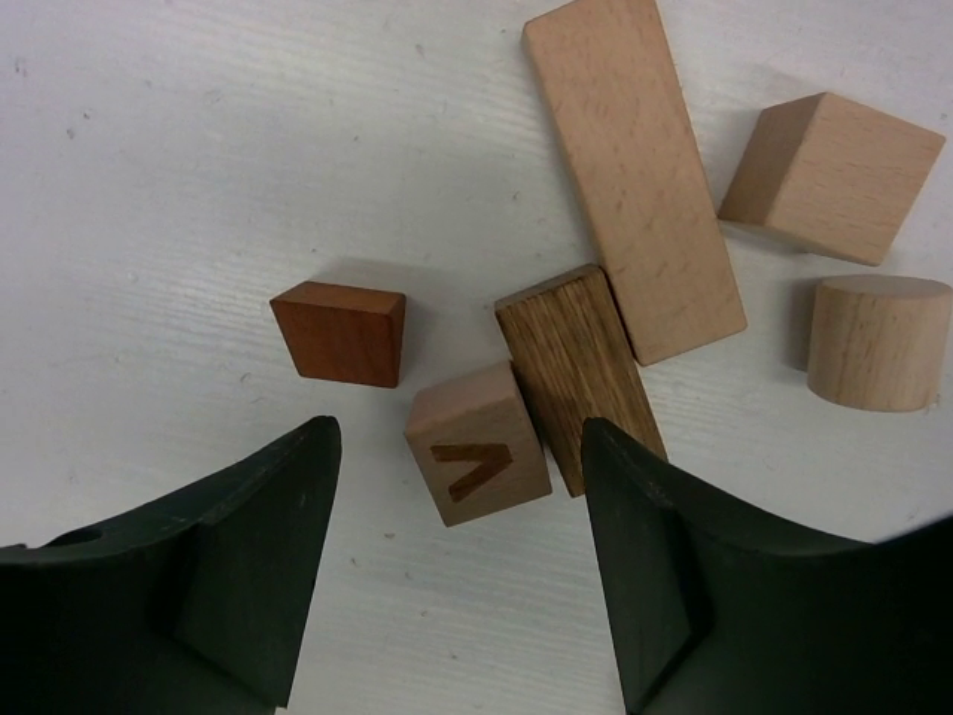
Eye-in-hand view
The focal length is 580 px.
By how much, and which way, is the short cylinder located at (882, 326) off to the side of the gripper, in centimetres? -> 10.3 cm right.
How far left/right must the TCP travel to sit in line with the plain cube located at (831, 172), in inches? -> 3.3 in right.
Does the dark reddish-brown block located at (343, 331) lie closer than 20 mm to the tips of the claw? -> Nope.
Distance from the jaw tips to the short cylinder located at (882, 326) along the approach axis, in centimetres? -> Around 1.7 cm.
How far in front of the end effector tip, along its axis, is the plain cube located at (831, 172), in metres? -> Around 0.033 m.
